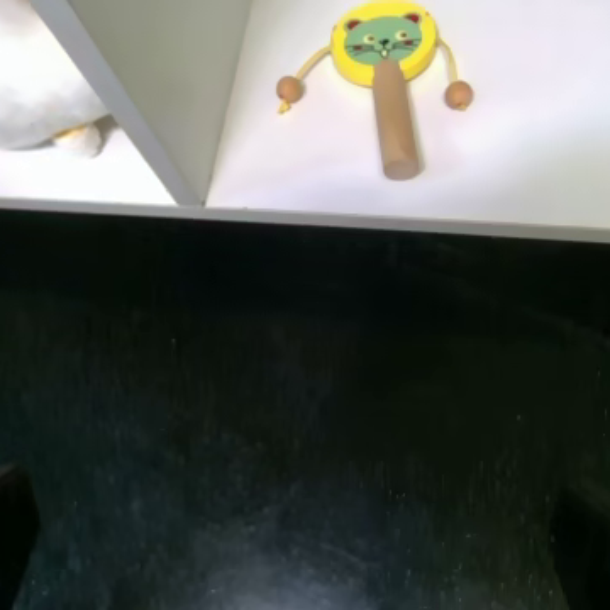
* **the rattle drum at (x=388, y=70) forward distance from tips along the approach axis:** 20.8 centimetres.
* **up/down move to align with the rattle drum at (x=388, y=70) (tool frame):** Up 5.0 centimetres.
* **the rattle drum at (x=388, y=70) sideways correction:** Right 3.7 centimetres.
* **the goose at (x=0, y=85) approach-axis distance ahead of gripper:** 17.6 centimetres.
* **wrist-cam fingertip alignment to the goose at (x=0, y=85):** Left 13.1 centimetres, up 4.7 centimetres.
